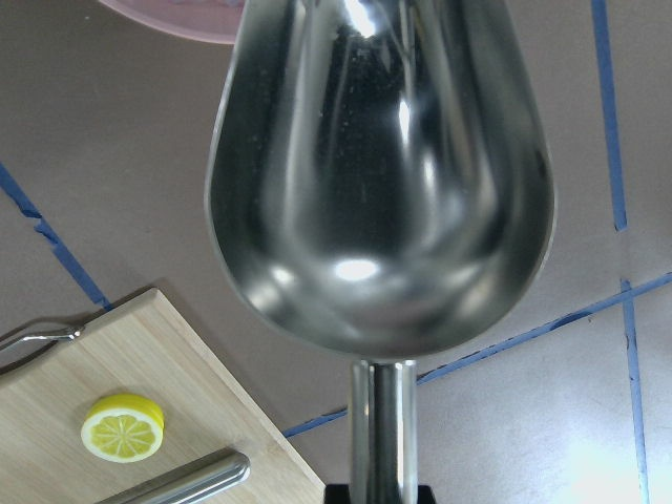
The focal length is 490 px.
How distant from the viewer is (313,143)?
105mm

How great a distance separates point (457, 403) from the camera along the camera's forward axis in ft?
1.540

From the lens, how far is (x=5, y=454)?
38.6 centimetres

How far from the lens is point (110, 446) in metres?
0.379

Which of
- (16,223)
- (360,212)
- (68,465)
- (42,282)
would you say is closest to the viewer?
(360,212)

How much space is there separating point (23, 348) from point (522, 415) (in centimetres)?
45.1

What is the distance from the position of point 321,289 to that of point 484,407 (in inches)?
16.71

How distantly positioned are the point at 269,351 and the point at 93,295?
140 millimetres

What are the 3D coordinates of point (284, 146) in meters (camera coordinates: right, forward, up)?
(-0.012, 0.108, 0.023)

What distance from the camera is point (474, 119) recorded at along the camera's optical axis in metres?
0.112

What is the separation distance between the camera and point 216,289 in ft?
1.207

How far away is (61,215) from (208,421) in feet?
0.655

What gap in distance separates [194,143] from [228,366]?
188 mm

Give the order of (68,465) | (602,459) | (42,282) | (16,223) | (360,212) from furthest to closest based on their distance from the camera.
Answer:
(602,459) > (68,465) > (42,282) > (16,223) > (360,212)

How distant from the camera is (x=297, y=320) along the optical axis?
115mm

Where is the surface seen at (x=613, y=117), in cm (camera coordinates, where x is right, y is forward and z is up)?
(20.3, 35.7, 9.8)

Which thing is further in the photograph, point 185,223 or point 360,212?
point 185,223

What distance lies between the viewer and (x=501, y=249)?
0.117m

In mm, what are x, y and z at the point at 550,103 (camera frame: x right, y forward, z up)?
(151, 344, 104)

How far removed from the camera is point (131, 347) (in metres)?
0.359

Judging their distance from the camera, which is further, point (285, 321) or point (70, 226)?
point (70, 226)

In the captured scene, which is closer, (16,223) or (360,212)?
(360,212)

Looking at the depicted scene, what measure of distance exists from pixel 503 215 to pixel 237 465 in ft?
1.231
